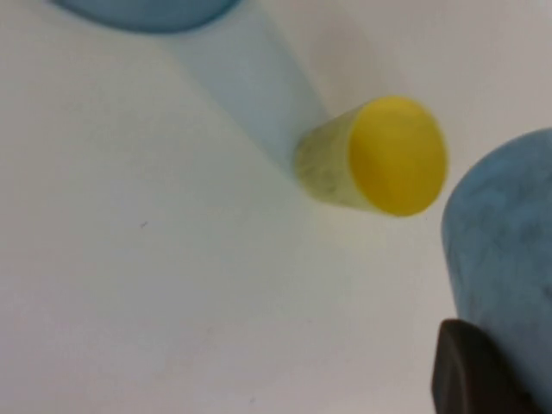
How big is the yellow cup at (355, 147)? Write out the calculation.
Actual span ≈ 10.0 cm
Opposite edges: (304, 138), (447, 165)
Span in pixels = √((447 − 304)² + (165 − 138)²) = 146 px
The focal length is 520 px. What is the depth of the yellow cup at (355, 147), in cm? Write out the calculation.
Distance = focal length × actual span ÷ span in pixels = 520 × 10.0 ÷ 146 = 35.6 cm
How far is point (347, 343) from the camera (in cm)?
40.9
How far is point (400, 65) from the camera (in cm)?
42.7
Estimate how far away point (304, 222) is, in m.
0.388
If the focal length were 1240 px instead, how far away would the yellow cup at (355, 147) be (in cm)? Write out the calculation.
Distance = focal length × actual span ÷ span in pixels = 1240 × 10.0 ÷ 146 = 84.9 cm
